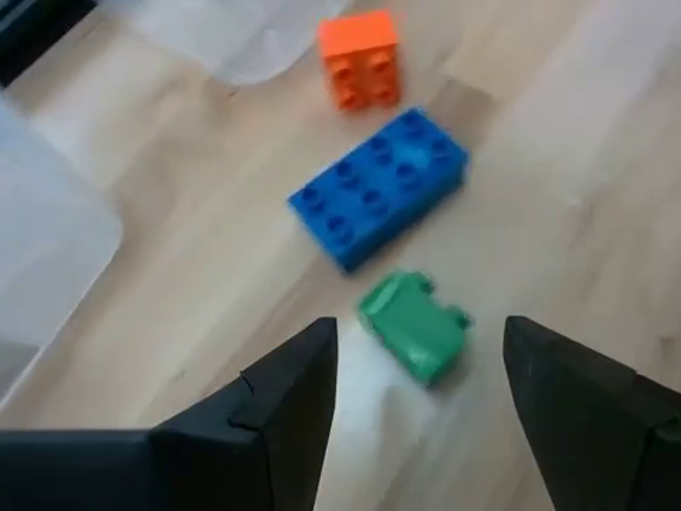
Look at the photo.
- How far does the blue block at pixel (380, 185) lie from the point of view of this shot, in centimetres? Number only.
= 17.3
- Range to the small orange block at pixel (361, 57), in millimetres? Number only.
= 186
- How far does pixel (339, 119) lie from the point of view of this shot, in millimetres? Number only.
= 211
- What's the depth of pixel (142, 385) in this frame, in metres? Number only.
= 0.180
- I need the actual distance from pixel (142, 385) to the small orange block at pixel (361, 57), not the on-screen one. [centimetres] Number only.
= 15.4
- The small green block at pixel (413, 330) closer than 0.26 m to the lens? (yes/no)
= Yes
